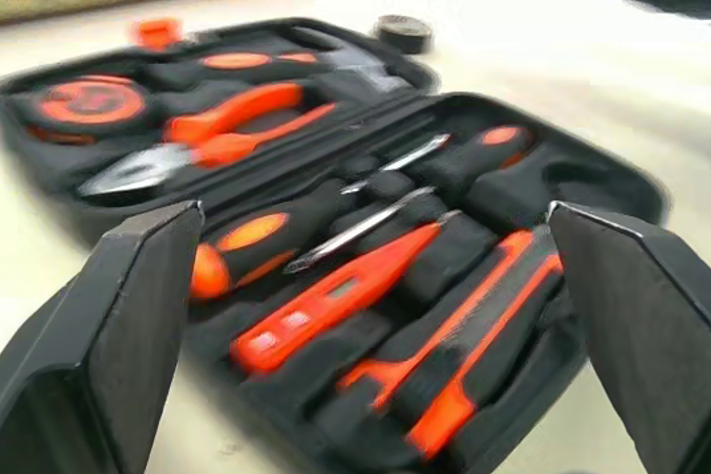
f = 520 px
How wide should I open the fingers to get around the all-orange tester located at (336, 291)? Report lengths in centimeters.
1.7cm
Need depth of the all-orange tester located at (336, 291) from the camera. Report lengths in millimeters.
195mm
